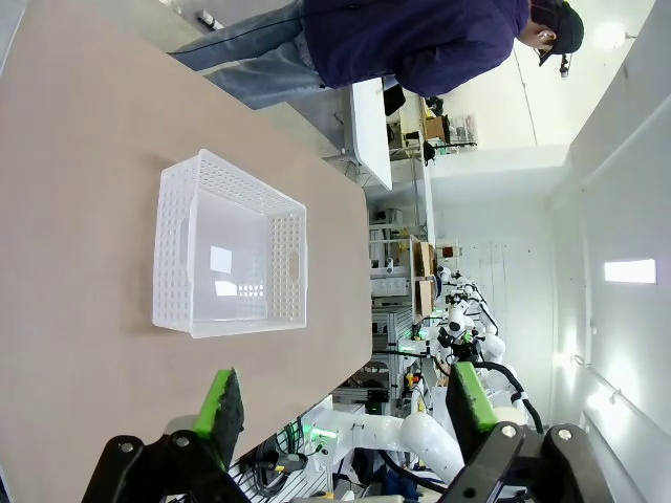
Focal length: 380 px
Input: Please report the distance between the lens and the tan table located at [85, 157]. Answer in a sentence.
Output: The tan table located at [85, 157] sits 0.36m from the camera.
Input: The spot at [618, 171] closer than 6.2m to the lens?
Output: yes
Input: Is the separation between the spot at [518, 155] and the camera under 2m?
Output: no
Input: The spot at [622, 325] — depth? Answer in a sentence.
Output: The spot at [622, 325] sits 2.62m from the camera.
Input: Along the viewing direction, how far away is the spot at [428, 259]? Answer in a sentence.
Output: The z-distance from the camera to the spot at [428, 259] is 2.66m.
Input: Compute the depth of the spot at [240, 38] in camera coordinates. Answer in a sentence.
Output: From the lens, the spot at [240, 38] is about 1.09m away.
